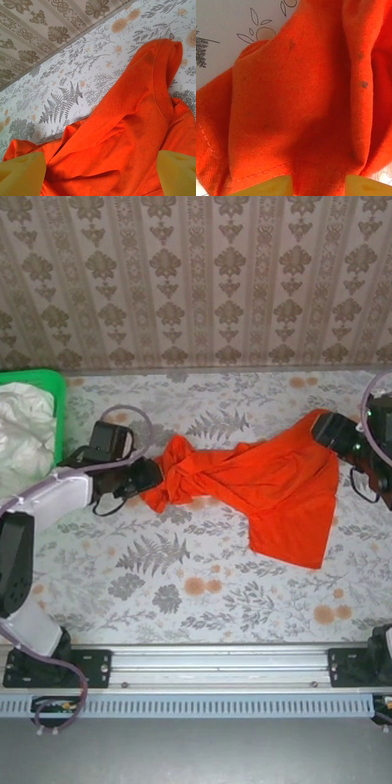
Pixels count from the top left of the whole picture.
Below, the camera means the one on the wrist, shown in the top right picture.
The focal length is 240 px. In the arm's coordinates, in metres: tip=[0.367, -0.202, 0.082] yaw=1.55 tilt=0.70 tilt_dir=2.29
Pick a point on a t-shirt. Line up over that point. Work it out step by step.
T-shirt: at (331, 73)
Where the gripper would land: (289, 168)
Offset right in the image ~ 0.017 m
Offset up in the image ~ 0.045 m
Image right, in the arm's axes = (cos(yaw), sin(yaw)) = (cos(1.55), sin(1.55)) = (0.021, 1.000)
Image up, in the arm's axes = (-sin(yaw), cos(yaw)) = (-1.000, 0.021)
Move = offset right * image right + offset up * image up = 0.017 * (0.021, 1.000) + 0.045 * (-1.000, 0.021) = (-0.045, 0.018) m
New position = tip + move = (0.367, -0.202) + (-0.045, 0.018) = (0.322, -0.184) m
Distance to move = sqrt((-0.045)**2 + 0.018**2) = 0.048 m
Lined up already (within 0.02 m)? 0.048 >= 0.02, so no
